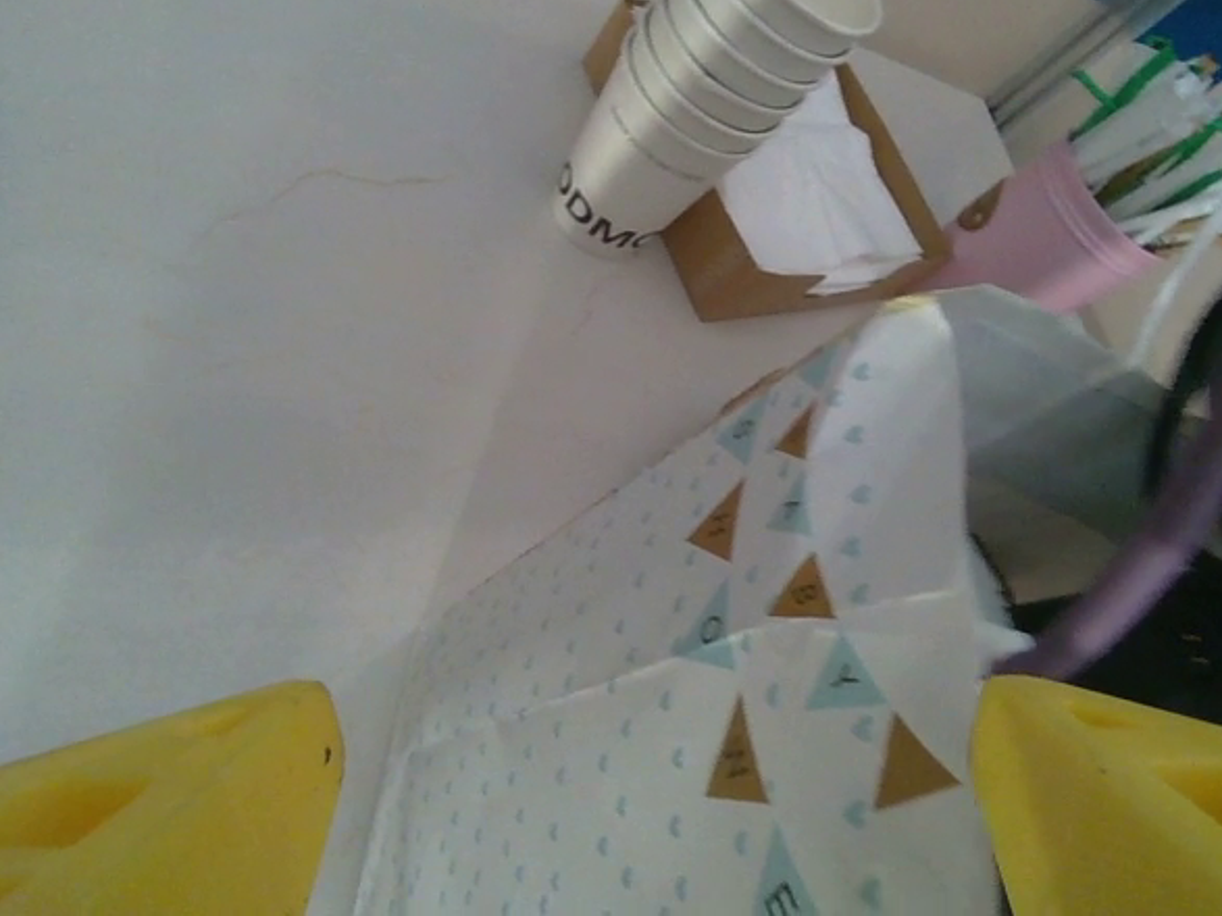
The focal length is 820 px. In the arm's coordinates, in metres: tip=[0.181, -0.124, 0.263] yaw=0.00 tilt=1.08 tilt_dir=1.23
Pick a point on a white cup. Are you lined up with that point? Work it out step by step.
White cup: pixel (721, 61)
Where the gripper would land if lowered vertically: (272, 837)
Offset right in the picture ~ 0.096 m
Offset up in the picture ~ 0.298 m
Picture right, in the arm's axes = (cos(yaw), sin(yaw)) = (cos(0.00), sin(0.00)) = (1.000, 0.000)
Picture up, in the arm's axes = (-sin(yaw), cos(yaw)) = (0.000, 1.000)
Move = offset right * picture right + offset up * picture up = 0.096 * (1.000, 0.000) + 0.298 * (0.000, 1.000) = (0.096, 0.298) m
Goal = tip + move = (0.181, -0.124) + (0.096, 0.298) = (0.277, 0.174) m
Distance to move = sqrt(0.096**2 + 0.298**2) = 0.313 m
Lined up (within 0.02 m)? 0.313 >= 0.02, so no
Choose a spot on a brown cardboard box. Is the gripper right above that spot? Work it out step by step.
Brown cardboard box: pixel (727, 286)
Where the gripper would land if lowered vertically: (272, 837)
Offset right in the picture ~ 0.184 m
Offset up in the picture ~ 0.292 m
Picture right, in the arm's axes = (cos(yaw), sin(yaw)) = (cos(0.00), sin(0.00)) = (1.000, 0.000)
Picture up, in the arm's axes = (-sin(yaw), cos(yaw)) = (0.000, 1.000)
Move = offset right * picture right + offset up * picture up = 0.184 * (1.000, 0.000) + 0.292 * (0.000, 1.000) = (0.184, 0.292) m
Goal = tip + move = (0.181, -0.124) + (0.184, 0.292) = (0.365, 0.168) m
Distance to move = sqrt(0.184**2 + 0.292**2) = 0.345 m
Lined up (within 0.02 m)? 0.345 >= 0.02, so no
